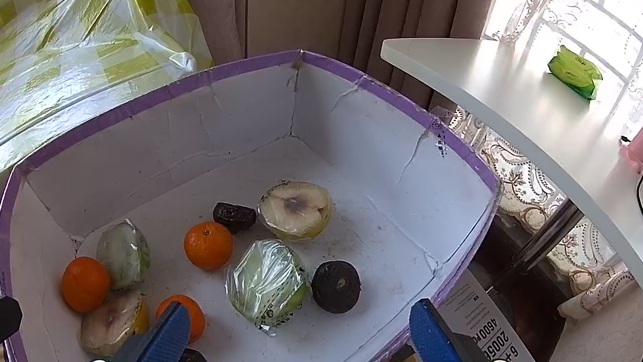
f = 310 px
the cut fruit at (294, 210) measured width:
6.3 cm
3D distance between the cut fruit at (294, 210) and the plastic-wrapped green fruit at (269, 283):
7.5 cm
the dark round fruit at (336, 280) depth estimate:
23.1 cm
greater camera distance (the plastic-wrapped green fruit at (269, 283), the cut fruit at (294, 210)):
the cut fruit
